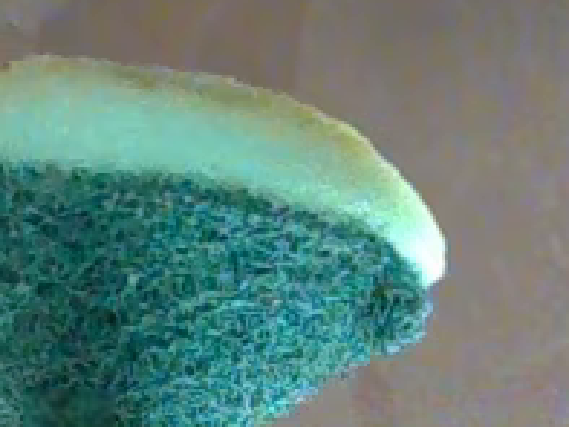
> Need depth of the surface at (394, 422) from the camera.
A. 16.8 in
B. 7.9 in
B.
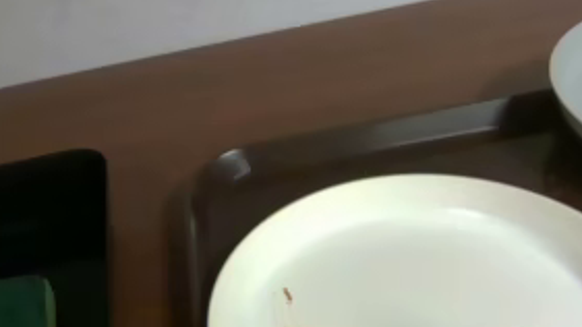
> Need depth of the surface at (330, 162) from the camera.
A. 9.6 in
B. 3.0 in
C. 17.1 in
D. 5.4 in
C.
